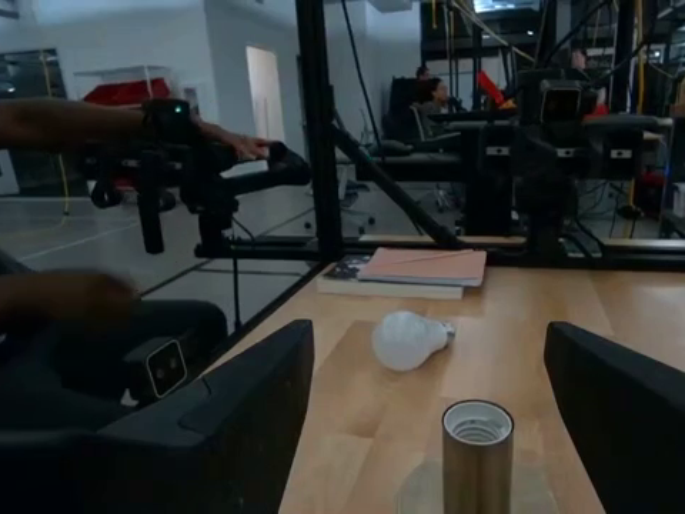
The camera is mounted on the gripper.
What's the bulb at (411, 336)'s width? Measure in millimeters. 65
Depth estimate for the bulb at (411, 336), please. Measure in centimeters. 45.2
